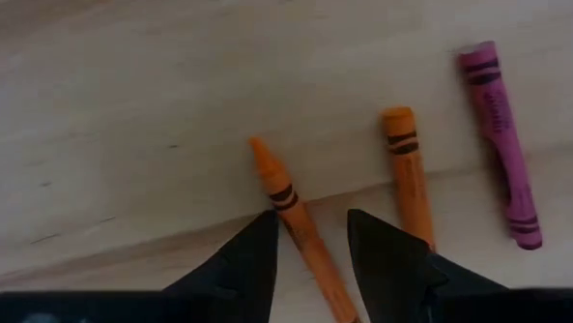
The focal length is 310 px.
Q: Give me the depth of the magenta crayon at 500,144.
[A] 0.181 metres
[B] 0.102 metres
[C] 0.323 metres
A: B
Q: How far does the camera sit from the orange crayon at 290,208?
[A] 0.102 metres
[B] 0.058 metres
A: A
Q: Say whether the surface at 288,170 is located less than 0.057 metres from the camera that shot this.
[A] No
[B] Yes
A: A
